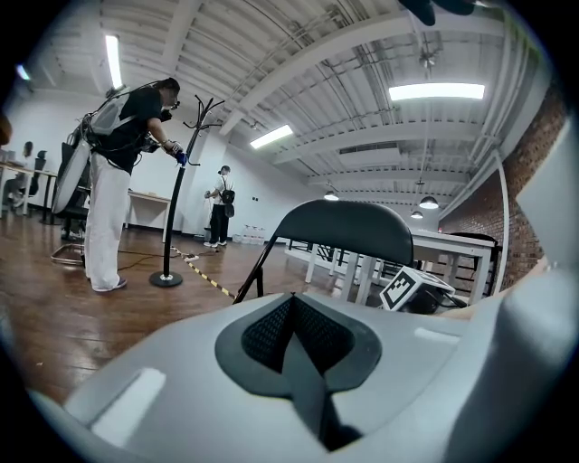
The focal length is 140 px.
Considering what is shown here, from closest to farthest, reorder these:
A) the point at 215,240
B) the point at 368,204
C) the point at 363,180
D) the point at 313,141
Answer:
the point at 368,204 < the point at 215,240 < the point at 313,141 < the point at 363,180

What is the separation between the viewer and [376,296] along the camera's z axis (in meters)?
1.49

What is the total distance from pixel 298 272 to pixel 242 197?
2.63 meters

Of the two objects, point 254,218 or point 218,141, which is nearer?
point 218,141

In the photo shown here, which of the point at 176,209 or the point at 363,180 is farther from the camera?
the point at 363,180

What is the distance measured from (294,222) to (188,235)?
3.16 meters

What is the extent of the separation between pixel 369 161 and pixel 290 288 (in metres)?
3.37

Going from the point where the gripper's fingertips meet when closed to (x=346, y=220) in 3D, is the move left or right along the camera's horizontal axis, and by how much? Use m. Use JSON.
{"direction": "right", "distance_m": 0.171}

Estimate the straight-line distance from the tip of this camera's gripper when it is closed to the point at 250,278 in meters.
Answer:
0.36

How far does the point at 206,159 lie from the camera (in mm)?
2657

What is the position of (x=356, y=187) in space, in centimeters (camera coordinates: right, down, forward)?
(252.1, -153.1, 479.8)

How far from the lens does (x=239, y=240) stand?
3.55 m

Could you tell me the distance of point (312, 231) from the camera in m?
0.46

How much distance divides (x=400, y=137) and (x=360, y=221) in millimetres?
2811

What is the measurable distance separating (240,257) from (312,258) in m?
1.26

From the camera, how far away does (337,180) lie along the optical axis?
4.41 m

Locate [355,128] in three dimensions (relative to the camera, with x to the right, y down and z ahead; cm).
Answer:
(137.0, -210.9, 237.4)

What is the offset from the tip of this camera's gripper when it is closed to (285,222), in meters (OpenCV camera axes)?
(-0.028, -0.075, 0.402)

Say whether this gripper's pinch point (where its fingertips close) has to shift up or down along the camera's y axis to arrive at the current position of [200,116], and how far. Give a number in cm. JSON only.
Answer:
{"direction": "up", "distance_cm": 104.7}

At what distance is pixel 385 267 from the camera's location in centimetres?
282.4

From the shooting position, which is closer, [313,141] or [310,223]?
[310,223]

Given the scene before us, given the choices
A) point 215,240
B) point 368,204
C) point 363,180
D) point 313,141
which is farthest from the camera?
point 363,180

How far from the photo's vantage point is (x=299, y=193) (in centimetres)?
513.7

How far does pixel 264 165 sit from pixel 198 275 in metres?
3.65

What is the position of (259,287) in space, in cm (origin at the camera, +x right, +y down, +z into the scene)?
(-11.5, 21.8, 46.8)

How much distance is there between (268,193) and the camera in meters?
4.22

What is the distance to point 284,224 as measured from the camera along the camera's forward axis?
50.8cm
